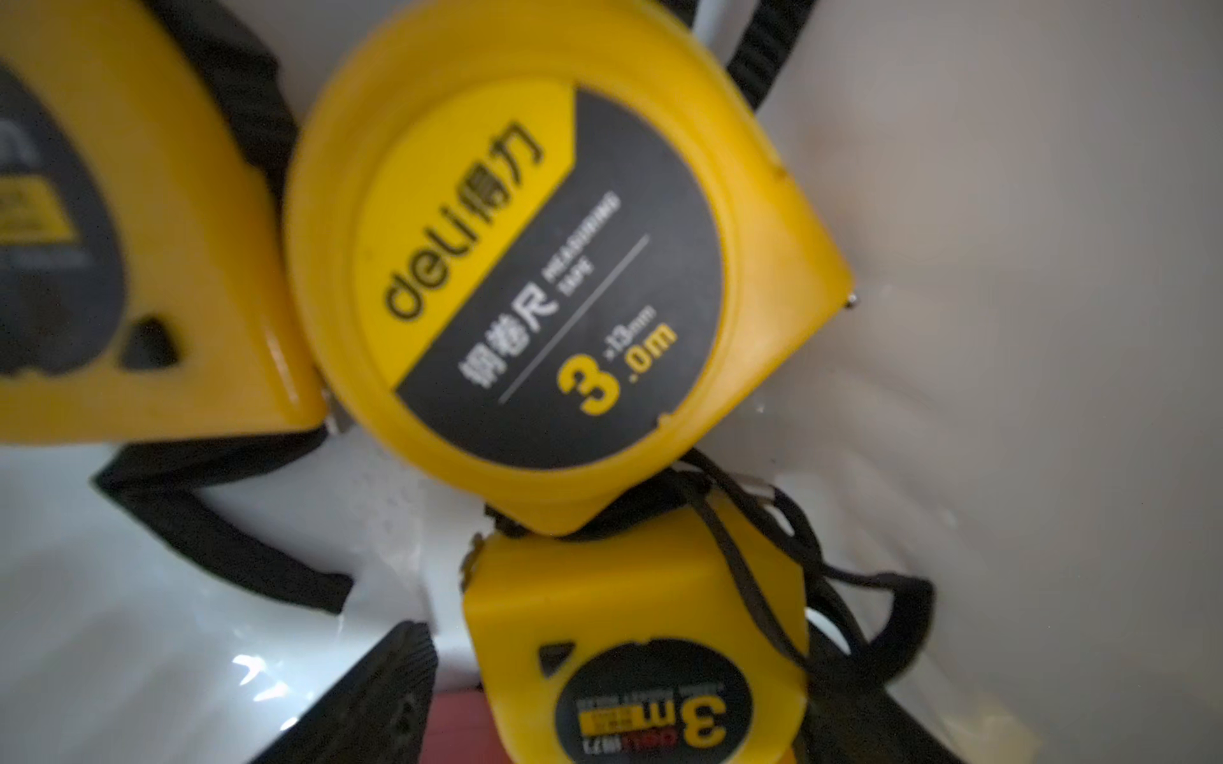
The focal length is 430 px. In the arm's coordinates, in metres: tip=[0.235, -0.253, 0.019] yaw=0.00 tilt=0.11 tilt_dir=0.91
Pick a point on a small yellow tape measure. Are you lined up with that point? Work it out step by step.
Small yellow tape measure: pixel (636, 662)
Going straight down, the gripper lands at: (604, 640)
Gap right in the image ≈ 0.004 m
Gap up in the image ≈ 0.018 m (measured parallel to the ground, though from here the point appears below the landing spot)
Image right, in the arm's axes = (cos(yaw), sin(yaw)) = (cos(0.00), sin(0.00)) = (1.000, 0.000)
Image up, in the arm's axes = (-sin(yaw), cos(yaw)) = (0.000, 1.000)
Move = gap right * image right + gap up * image up = 0.004 * (1.000, 0.000) + 0.018 * (0.000, 1.000) = (0.004, 0.018) m
Target = tip + move = (0.235, -0.253) + (0.004, 0.018) = (0.239, -0.235) m
Distance to move = sqrt(0.004^2 + 0.018^2) = 0.018 m
Lined up (within 0.02 m)? 0.018 < 0.02, so yes
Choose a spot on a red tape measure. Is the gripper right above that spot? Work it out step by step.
Red tape measure: pixel (456, 727)
Going straight down, the gripper lands at: (604, 640)
Gap right in the image ≈ -0.035 m
Gap up in the image ≈ -0.023 m
Image right, in the arm's axes = (cos(yaw), sin(yaw)) = (cos(0.00), sin(0.00)) = (1.000, 0.000)
Image up, in the arm's axes = (-sin(yaw), cos(yaw)) = (0.000, 1.000)
Move = gap right * image right + gap up * image up = -0.035 * (1.000, 0.000) + (-0.023) * (0.000, 1.000) = (-0.035, -0.023) m
Target = tip + move = (0.235, -0.253) + (-0.035, -0.023) = (0.200, -0.276) m
Distance to move = sqrt((-0.035)^2 + (-0.023)^2) = 0.042 m
Lined up (within 0.02 m)? 0.042 >= 0.02, so no
